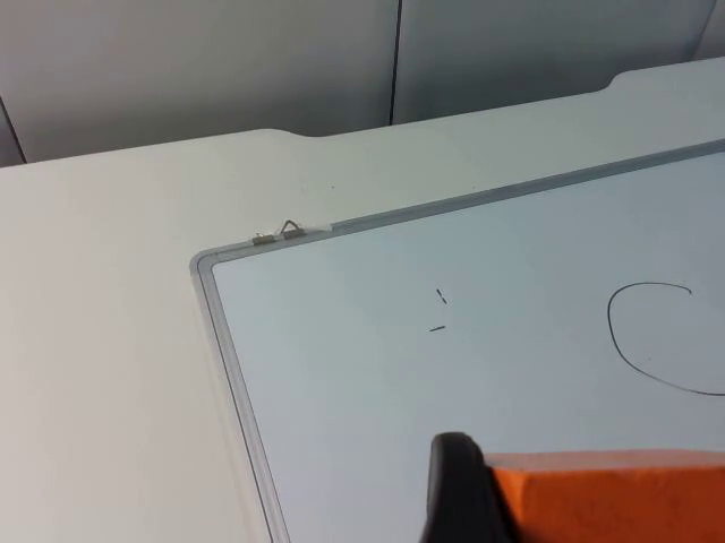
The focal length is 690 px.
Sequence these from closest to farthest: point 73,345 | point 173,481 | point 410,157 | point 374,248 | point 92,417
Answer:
point 173,481
point 92,417
point 73,345
point 374,248
point 410,157

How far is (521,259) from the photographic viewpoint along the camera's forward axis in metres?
0.59

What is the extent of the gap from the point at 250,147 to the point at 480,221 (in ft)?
0.80

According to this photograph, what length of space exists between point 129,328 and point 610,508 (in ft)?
1.57

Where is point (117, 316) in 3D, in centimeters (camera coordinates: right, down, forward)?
(-19.1, 2.4, 53.6)

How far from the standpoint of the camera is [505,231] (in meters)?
0.61

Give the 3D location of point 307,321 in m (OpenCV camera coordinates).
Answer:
(-0.045, 0.029, 0.533)

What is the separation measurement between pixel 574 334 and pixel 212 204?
0.33 metres

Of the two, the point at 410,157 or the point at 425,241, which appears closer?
the point at 425,241

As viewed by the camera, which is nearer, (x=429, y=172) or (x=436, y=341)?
(x=436, y=341)

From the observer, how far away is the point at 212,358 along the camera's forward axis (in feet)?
1.68

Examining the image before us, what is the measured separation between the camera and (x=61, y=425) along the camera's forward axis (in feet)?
1.54

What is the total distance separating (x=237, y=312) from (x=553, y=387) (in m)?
0.24

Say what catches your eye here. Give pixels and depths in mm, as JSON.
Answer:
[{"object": "orange cube", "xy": [612, 498], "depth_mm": 101}]

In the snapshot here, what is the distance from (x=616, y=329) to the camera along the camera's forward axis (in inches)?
21.17

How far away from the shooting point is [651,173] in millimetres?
680

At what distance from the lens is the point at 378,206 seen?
641 millimetres

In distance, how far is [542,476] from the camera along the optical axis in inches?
4.00
